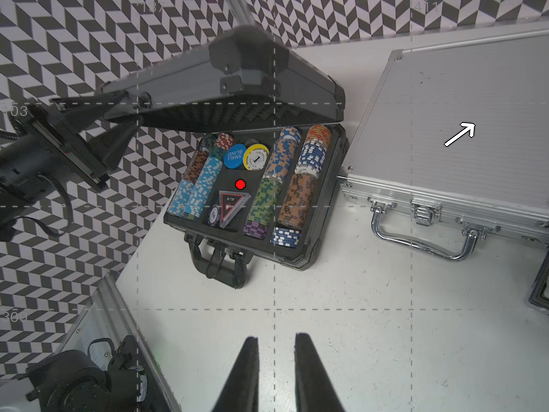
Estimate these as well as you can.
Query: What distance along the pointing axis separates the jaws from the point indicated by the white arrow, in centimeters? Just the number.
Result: 18.9
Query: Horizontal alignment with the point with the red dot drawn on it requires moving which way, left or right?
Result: left
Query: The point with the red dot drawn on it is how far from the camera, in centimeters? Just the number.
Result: 40.9
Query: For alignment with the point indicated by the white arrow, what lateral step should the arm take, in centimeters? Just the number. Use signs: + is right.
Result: 22.1
